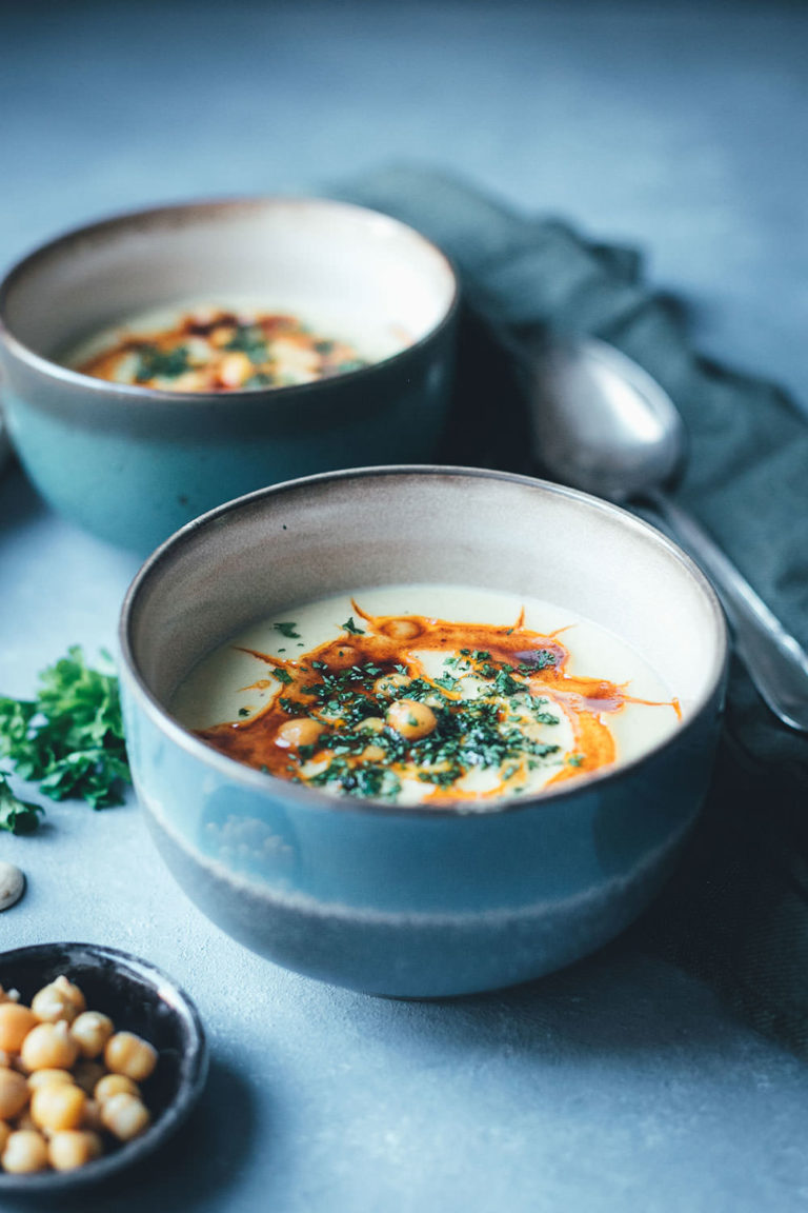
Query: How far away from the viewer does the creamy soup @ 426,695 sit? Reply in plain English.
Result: Close to 50.1 centimetres.
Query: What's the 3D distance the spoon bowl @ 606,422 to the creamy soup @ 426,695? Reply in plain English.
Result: I get 21.4 centimetres.
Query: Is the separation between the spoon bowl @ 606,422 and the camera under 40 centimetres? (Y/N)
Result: N
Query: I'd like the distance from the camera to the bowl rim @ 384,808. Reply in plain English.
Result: I'd say 41.9 centimetres.
